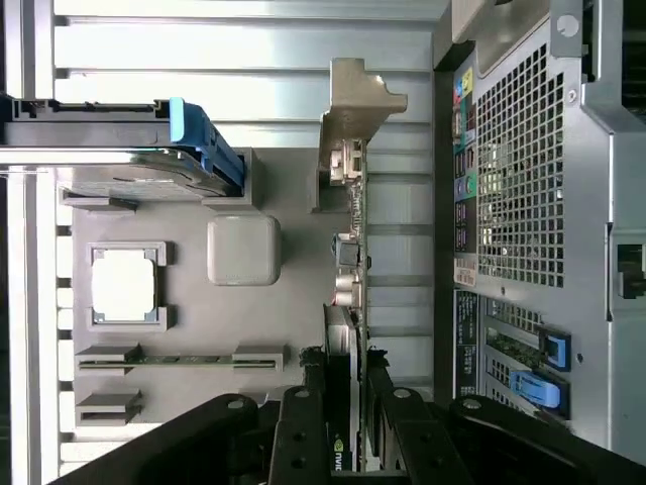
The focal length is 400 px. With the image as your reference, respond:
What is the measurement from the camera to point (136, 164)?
0.158 m

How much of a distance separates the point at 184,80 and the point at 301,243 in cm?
15.4

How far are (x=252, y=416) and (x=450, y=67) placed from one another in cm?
27.3

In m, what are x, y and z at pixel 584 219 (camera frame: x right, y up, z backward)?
(0.102, 0.011, -0.153)

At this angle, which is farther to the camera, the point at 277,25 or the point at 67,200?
the point at 277,25

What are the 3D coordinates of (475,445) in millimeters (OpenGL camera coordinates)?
(37, -48, -96)

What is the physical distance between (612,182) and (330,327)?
114 millimetres

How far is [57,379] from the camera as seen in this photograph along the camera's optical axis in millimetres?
302

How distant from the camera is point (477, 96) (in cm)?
25.0

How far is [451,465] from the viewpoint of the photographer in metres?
0.074

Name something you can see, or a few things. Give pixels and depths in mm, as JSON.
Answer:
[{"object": "grey tray", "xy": [293, 303], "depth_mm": 301}, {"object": "memory stick", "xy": [181, 357], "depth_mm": 292}, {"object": "processor chip", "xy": [123, 286], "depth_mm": 281}, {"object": "gpu", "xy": [350, 292], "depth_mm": 155}, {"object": "hard drive", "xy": [131, 177], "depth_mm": 186}]

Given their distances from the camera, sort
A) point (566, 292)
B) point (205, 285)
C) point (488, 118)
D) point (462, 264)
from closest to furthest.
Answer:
point (566, 292) → point (488, 118) → point (462, 264) → point (205, 285)

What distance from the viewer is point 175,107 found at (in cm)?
14.0

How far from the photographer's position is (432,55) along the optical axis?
0.974 feet

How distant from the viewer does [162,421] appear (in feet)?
0.979

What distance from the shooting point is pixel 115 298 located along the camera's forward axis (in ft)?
0.922

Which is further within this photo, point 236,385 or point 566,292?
point 236,385
